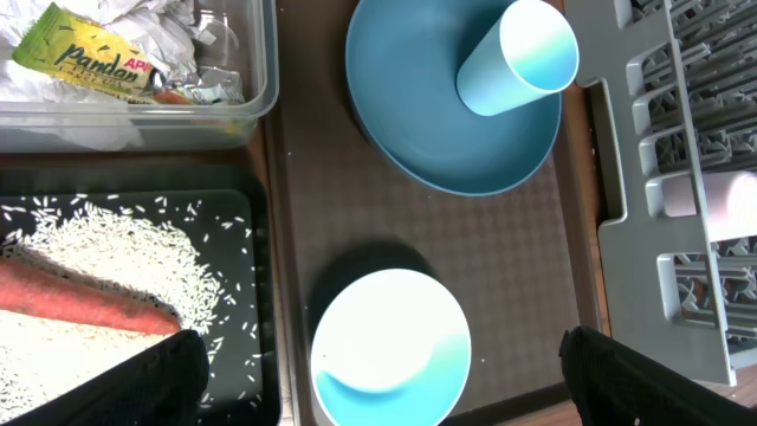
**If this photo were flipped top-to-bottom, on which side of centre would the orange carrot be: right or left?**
Left

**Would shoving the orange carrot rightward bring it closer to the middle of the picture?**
Yes

